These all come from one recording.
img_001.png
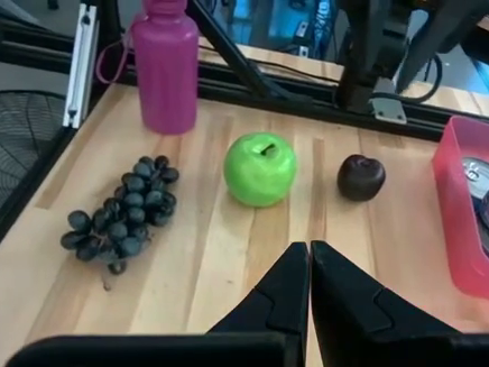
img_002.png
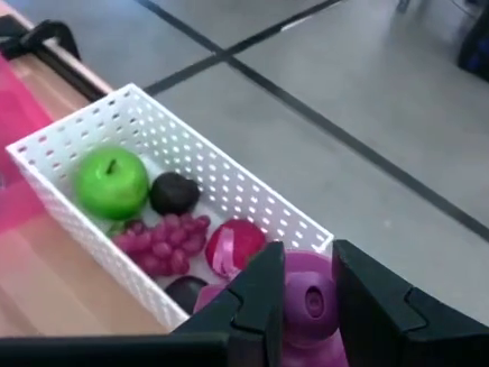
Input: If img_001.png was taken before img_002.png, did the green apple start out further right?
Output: Yes
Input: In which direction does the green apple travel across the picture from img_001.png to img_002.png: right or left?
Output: Left
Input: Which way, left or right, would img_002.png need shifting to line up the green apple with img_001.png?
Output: Right
